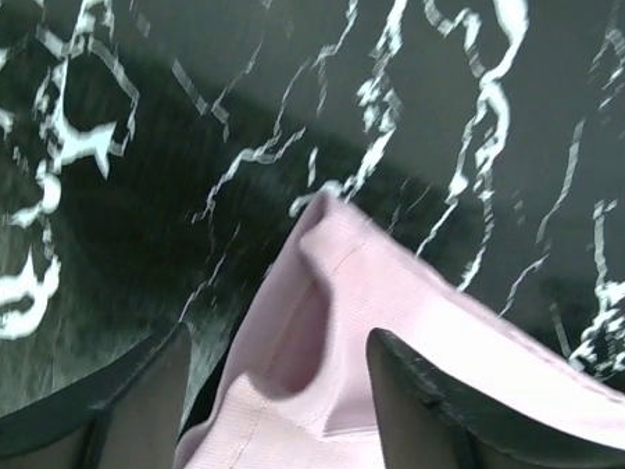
1. From the camera's point of view, how much farther is point (614,344) than point (432,335)?
(1) 134 mm
(2) 35 mm
(3) 86 mm
(4) 55 mm
4
2. From the camera's point of view, how much farther is point (561,117) than point (34,410)?
(1) 153 mm
(2) 217 mm
1
3. From the camera's point of view, how much farther is point (520,243) than point (84,77)?
(1) 77 mm
(2) 47 mm
1
4. So how far away from us is point (531,124) in this picture?
(1) 229 mm
(2) 450 mm
1
5. For the log: distance between point (34,410) and point (84,77)?
(1) 110 mm
(2) 161 mm
(3) 75 mm
(4) 51 mm
1
